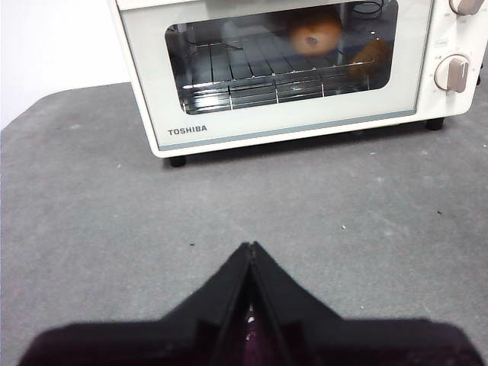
1. Straight-line distance, gripper fingertips to the oven located at (290, 126)?
11.3in
